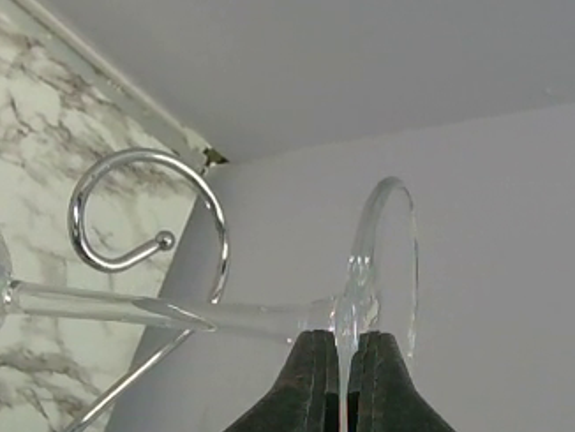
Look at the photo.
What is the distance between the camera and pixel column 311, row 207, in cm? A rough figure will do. Roughly 61 centimetres
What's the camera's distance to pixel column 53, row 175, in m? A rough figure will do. Roughly 0.57 metres
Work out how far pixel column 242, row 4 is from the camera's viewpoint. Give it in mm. Roughly 520 millimetres
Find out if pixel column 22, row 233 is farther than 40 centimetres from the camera Yes
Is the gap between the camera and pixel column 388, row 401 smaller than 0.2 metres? Yes
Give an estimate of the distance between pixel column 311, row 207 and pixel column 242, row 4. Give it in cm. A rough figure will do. Roughly 18 centimetres
